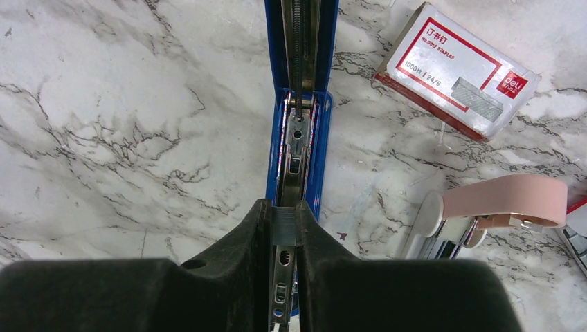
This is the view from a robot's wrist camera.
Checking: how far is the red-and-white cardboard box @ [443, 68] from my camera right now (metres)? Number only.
0.146
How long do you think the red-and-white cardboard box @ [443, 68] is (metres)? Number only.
0.069
